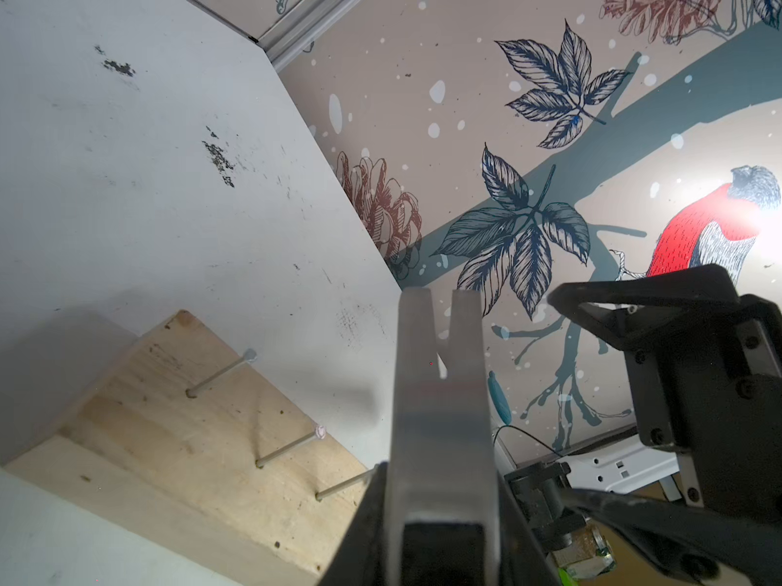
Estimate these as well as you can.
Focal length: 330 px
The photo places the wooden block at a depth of 15.0 centimetres.
